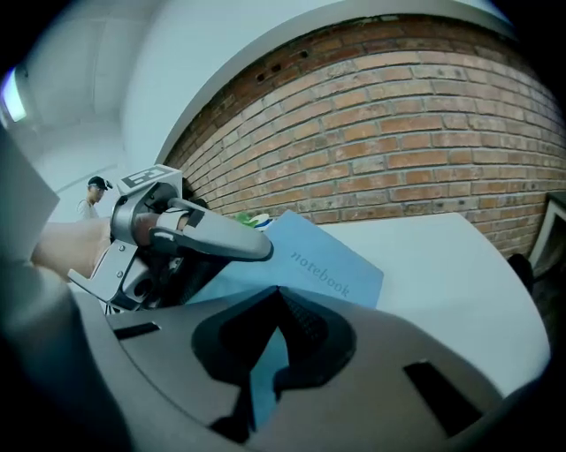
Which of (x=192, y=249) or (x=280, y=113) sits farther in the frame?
(x=280, y=113)

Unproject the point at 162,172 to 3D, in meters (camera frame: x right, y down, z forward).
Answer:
(-0.133, -0.056, 0.116)

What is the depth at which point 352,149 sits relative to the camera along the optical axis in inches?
15.61

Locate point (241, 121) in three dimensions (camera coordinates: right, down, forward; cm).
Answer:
(-17.8, -46.8, 51.8)

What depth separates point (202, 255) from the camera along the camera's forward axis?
107 millimetres

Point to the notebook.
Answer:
(323, 270)

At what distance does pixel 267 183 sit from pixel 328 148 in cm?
30.8

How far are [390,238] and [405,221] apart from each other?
0.108 meters

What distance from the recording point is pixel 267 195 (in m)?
0.646

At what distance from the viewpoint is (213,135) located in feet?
2.038

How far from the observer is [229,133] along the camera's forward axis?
57.6cm

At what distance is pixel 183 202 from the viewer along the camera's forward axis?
0.110m

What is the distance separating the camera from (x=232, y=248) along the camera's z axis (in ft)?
0.342

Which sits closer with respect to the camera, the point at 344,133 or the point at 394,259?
the point at 394,259

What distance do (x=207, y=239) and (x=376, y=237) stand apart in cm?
37.0

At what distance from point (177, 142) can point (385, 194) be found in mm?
1339

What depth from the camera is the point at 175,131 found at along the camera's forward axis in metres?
0.589
